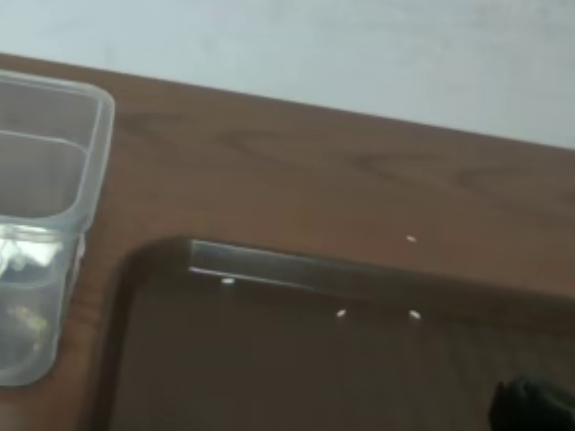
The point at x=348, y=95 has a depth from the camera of 62.9 cm.
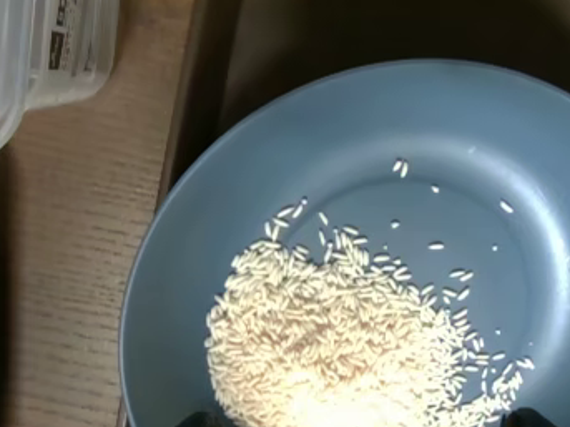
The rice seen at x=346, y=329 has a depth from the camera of 21.8 cm.
